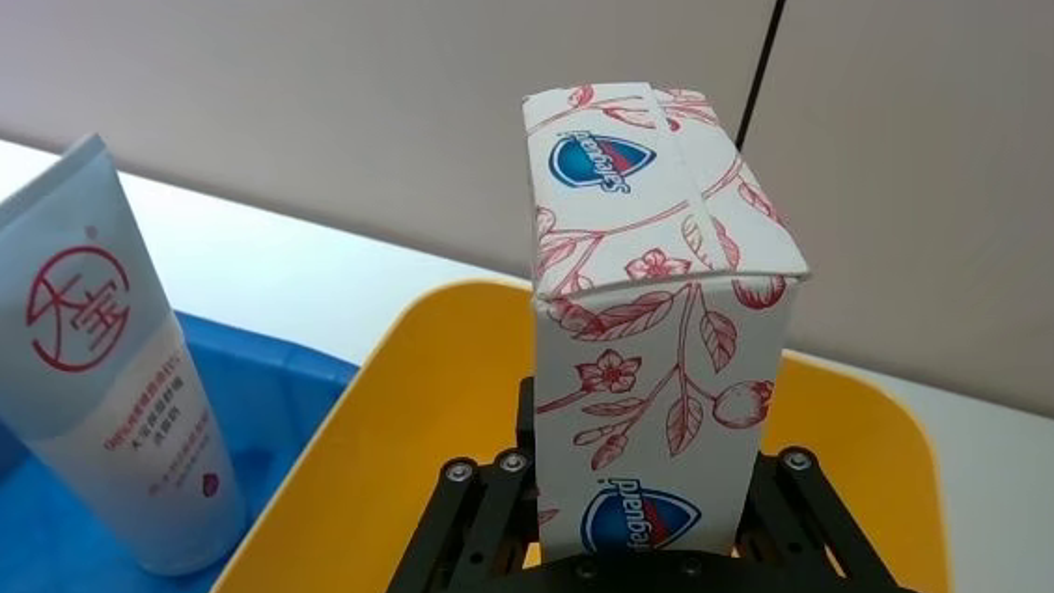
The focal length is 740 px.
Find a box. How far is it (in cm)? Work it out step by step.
Pixel: (644, 321)
Edge pixels: (538, 321), (790, 312)
Span in pixels = sqrt((790 - 538)^2 + (321 - 312)^2) = 252 px
True span ≈ 3.3 cm
Distance from the camera = focal length * true span / span in pixels = 740 * 3.3 / 252 = 9.7 cm
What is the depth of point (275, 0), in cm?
34.9
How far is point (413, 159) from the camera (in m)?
0.397
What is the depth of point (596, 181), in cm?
11.5
